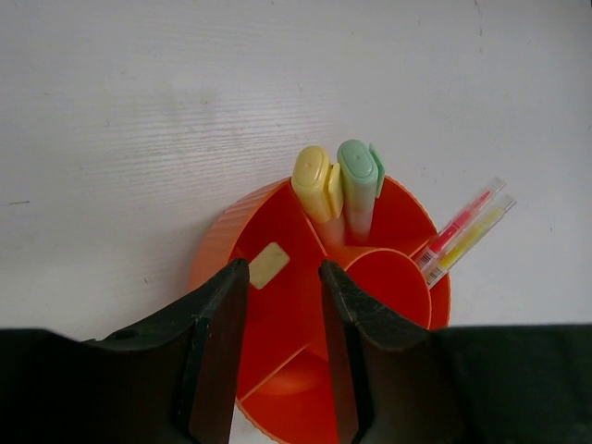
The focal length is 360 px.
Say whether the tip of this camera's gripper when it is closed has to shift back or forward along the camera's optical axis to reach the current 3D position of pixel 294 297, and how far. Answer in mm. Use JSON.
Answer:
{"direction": "forward", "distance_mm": 40}

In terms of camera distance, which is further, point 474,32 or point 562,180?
point 562,180

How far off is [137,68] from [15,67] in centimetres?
6.4

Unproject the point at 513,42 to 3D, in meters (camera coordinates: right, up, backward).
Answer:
(0.253, 0.217, -0.420)

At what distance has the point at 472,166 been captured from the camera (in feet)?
1.244

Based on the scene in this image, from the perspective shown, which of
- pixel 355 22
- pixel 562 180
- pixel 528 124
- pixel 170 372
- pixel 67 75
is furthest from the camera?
pixel 562 180

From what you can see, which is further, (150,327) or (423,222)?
(423,222)

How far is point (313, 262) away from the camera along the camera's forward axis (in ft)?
0.608

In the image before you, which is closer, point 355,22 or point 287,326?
point 287,326

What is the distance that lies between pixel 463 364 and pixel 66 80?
0.848 ft

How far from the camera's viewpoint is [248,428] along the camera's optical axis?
259 millimetres

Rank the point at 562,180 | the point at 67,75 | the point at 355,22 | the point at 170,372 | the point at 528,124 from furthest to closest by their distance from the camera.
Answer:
the point at 562,180
the point at 528,124
the point at 355,22
the point at 67,75
the point at 170,372

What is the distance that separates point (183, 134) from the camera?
0.802 ft

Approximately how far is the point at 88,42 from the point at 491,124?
1.262ft

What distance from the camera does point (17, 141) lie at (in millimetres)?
202

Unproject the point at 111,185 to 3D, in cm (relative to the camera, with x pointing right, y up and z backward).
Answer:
(-11.6, 2.6, -22.4)

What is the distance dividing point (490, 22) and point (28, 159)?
460 mm

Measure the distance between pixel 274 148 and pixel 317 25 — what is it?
114 millimetres

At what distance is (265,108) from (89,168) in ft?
0.420

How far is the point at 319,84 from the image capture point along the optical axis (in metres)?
0.295

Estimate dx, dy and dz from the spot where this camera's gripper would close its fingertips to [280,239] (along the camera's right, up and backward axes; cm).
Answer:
(-0.4, 0.9, -5.7)

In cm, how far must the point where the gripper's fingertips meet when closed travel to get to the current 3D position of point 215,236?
6.0

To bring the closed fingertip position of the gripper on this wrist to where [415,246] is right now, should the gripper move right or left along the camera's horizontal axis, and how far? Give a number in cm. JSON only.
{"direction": "right", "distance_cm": 7.6}

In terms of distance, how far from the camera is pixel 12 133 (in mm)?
201

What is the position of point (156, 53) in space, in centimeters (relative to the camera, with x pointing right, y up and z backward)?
(-9.4, 11.5, -23.8)

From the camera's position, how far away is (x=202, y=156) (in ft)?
0.820

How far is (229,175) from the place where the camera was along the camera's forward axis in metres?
0.259
